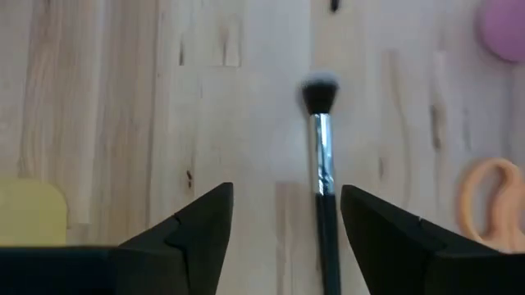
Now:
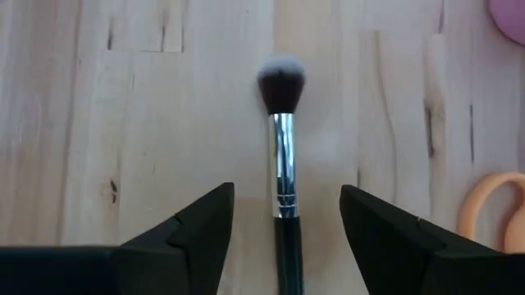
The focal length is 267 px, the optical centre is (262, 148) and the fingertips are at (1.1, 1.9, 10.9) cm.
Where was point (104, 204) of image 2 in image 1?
[182, 189]
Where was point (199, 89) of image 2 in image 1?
[254, 96]
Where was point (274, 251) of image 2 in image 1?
[315, 222]
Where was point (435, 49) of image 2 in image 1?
[438, 64]
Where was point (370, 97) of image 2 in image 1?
[388, 102]
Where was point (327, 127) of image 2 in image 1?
[356, 124]
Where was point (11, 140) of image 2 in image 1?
[107, 140]
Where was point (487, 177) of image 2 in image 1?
[479, 163]
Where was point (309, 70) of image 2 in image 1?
[342, 79]
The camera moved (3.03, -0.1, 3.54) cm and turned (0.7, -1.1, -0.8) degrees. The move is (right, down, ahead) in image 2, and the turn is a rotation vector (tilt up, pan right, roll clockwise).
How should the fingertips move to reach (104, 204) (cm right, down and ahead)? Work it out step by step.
Same point in image 1: (182, 189)
Lens distortion: small
Without the rotation = (182, 189) rotated by (-0.7, 1.1, 0.8) degrees = (187, 191)
Disparity in x = 187 − 104 = 83 px
Pixels from centre = 187 − 262 = -75 px
Depth = (focal length × move right − pixels from centre × move ahead) ÷ disparity = (267 × 3.03 − (-75) × 3.54) ÷ 83 = (809.01 − (-265.5)) ÷ 83 = 1074.51 ÷ 83 = 12.9 cm
Right of the camera = (x − centre x) × depth ÷ focal length = (104 − 262) × 12.9 ÷ 267 = -7.6 cm
Down from the camera = (y − centre y) × depth ÷ focal length = (204 − 148) × 12.9 ÷ 267 = 2.7 cm
Offset = (right, down, depth) − fingertips = (-7.6, 2.7, 12.9) − (1.1, 1.9, 10.9) = (-8.7, 0.8, 2.0) cm
Would the fingertips close on that exact spot? no
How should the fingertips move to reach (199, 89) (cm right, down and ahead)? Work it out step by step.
Same point in image 1: (254, 96)
Lens distortion: small
Without the rotation = (254, 96) rotated by (-0.7, 1.1, 0.8) degrees = (260, 99)
Disparity in x = 260 − 199 = 61 px
Pixels from centre = 260 − 262 = -2 px
Depth = (focal length × move right − pixels from centre × move ahead) ÷ disparity = (267 × 3.03 − (-2) × 3.54) ÷ 61 = (809.01 − (-7.08)) ÷ 61 = 816.09 ÷ 61 = 13.4 cm
Right of the camera = (x − centre x) × depth ÷ focal length = (199 − 262) × 13.4 ÷ 267 = -3.2 cm
Down from the camera = (y − centre y) × depth ÷ focal length = (89 − 148) × 13.4 ÷ 267 = -3.0 cm
Offset = (right, down, depth) − fingertips = (-3.2, -3.0, 13.4) − (1.1, 1.9, 10.9) = (-4.3, -4.9, 2.5) cm
Would the fingertips close on that exact spot? no
